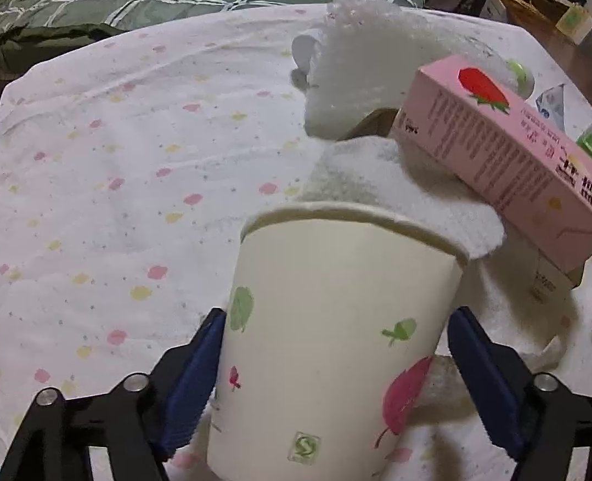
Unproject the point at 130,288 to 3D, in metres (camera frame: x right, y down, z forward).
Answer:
(-0.079, 0.023, 0.146)

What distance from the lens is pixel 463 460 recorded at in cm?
11.3

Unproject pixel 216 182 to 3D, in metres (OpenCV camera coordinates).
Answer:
(-0.043, -0.031, 0.178)

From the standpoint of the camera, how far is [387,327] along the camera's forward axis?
8.0 cm

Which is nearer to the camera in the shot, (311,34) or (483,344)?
(483,344)

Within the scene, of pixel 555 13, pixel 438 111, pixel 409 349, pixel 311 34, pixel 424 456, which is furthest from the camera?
pixel 555 13

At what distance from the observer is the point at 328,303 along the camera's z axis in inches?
3.23

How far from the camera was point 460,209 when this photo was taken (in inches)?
5.58

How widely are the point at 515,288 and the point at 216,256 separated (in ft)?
0.522

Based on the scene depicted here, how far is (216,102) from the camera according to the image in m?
0.209

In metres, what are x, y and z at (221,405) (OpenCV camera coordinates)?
(-0.022, 0.046, 0.086)

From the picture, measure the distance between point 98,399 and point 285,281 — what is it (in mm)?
60

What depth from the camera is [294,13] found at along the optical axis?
0.831 ft

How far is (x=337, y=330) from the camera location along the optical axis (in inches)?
3.14

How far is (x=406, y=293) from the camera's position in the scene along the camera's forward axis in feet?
0.274

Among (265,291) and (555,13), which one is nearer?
(265,291)

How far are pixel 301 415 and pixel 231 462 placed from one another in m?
0.025

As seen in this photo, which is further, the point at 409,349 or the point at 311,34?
the point at 311,34

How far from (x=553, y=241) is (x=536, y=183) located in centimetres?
3.1

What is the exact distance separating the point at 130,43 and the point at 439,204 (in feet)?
0.865

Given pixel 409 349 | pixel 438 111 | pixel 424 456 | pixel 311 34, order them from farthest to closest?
1. pixel 311 34
2. pixel 438 111
3. pixel 424 456
4. pixel 409 349

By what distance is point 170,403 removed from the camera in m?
0.069

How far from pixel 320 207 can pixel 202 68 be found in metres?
0.190
